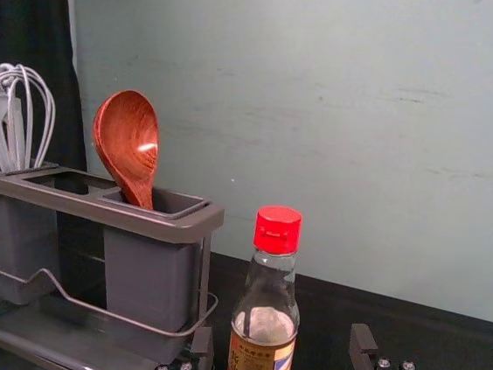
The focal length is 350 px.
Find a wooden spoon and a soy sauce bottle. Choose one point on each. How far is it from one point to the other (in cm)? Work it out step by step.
Wooden spoon: pixel (128, 134), depth: about 26.0 cm
Soy sauce bottle: pixel (263, 335), depth: about 22.7 cm
Gap in the image plane: about 17.3 cm
Depth gap = 26.0 - 22.7 = 3.3 cm
Total distance = sqrt(gap in the image plane^2 + depth gap^2) = sqrt(17.3^2 + 3.3^2) = 17.6 cm
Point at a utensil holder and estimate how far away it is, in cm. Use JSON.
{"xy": [93, 208], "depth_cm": 22.3}
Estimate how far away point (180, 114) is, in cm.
82.7
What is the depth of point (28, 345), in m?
0.290
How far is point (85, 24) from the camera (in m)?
0.835
